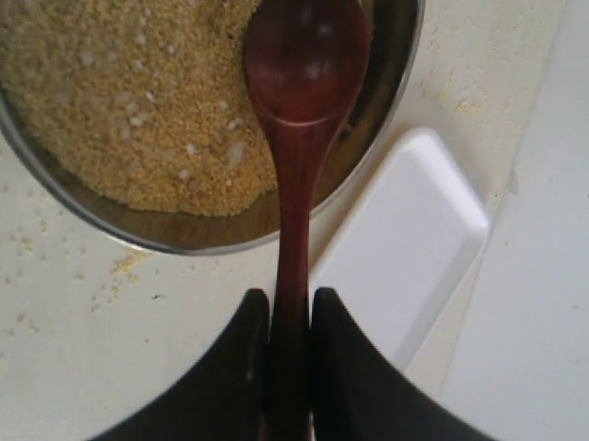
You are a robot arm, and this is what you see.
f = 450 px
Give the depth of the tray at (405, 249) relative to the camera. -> 13.7 inches.
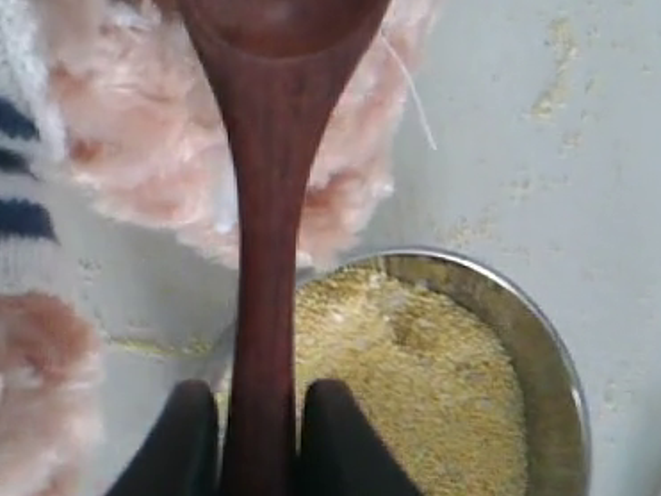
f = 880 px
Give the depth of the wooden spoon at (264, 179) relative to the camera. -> 4.2 inches.
